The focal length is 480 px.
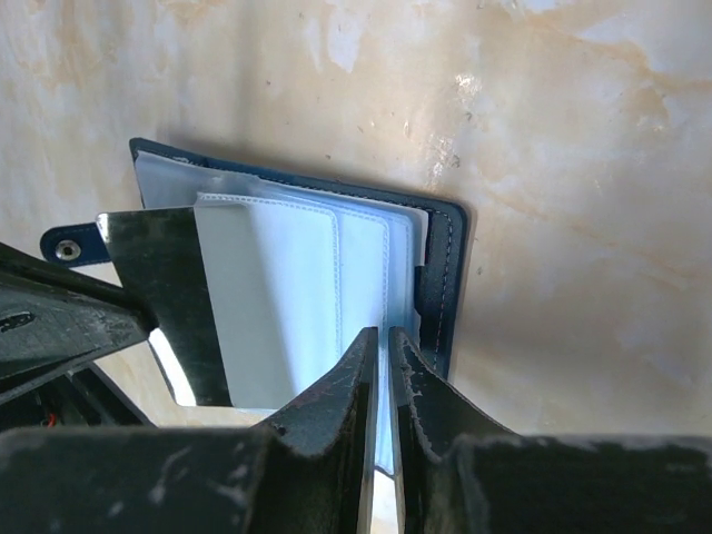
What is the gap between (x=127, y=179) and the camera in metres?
0.255

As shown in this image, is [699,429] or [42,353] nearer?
[699,429]

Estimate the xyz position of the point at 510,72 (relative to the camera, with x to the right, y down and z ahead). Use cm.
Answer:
(3.7, -4.7, 11.2)

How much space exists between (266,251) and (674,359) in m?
0.124

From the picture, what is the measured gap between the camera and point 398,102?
0.445 ft

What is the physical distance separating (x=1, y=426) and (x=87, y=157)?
25.1 centimetres

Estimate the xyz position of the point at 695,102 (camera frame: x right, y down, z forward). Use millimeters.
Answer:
(67, -33, 89)

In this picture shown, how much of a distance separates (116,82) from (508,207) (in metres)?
0.205

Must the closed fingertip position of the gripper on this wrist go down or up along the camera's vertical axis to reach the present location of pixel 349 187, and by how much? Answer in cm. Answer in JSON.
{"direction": "up", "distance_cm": 4.7}

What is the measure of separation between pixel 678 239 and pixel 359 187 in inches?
3.49

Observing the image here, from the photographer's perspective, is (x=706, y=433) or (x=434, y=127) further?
(x=434, y=127)

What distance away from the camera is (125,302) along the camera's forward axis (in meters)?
0.181

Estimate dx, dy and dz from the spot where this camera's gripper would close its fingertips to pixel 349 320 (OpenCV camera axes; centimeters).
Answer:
(-1.1, -0.4, 1.0)

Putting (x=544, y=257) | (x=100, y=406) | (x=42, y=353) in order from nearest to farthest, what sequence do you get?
(x=544, y=257) → (x=42, y=353) → (x=100, y=406)

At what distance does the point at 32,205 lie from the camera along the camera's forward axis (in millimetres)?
361

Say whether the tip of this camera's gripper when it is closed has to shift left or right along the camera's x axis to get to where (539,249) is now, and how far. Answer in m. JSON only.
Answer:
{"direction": "right", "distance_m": 0.037}

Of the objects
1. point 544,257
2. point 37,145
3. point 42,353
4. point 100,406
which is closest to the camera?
point 544,257

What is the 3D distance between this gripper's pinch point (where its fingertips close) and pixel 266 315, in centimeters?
5.1

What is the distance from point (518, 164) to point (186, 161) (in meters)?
0.133

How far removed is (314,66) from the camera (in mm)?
153

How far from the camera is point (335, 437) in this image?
0.068 metres

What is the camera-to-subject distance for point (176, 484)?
32 mm

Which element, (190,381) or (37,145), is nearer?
(190,381)

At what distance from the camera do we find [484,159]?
0.123 metres

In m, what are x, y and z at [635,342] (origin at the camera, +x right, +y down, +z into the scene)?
(0.066, 0.018, 0.108)

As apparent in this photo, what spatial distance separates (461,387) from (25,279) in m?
0.148

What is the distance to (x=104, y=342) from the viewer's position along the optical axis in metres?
0.180
